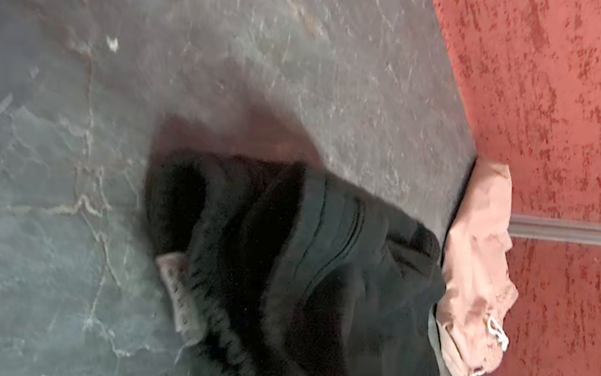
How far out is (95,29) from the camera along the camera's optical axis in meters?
0.232

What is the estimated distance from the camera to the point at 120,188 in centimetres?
25.1

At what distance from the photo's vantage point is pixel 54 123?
0.222m

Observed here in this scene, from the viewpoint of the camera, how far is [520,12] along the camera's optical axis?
60.5 centimetres

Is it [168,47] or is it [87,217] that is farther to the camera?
[168,47]

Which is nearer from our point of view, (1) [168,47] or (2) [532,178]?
(1) [168,47]

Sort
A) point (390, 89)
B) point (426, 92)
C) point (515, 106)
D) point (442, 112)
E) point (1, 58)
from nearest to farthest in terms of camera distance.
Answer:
point (1, 58), point (390, 89), point (426, 92), point (442, 112), point (515, 106)

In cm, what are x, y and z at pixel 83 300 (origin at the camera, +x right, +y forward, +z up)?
(-9.9, 24.0, -4.8)

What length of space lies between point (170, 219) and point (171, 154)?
35mm

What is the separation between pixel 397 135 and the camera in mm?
538

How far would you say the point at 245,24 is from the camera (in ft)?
1.035

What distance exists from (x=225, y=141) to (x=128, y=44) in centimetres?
8.4

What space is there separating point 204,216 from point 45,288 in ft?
0.237

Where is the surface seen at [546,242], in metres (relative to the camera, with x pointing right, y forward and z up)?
(0.552, 1.007, -0.111)

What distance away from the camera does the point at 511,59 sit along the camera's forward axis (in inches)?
26.57

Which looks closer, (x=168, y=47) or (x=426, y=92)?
(x=168, y=47)

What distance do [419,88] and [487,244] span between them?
357mm

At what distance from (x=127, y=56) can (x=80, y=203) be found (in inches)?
2.81

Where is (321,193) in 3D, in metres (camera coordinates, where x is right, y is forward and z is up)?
(0.013, 0.260, -0.002)

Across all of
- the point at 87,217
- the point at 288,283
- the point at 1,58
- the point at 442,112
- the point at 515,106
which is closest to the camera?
the point at 1,58

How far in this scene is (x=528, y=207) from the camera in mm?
985

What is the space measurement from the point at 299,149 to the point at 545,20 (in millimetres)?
442

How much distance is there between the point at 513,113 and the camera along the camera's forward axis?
77.0cm
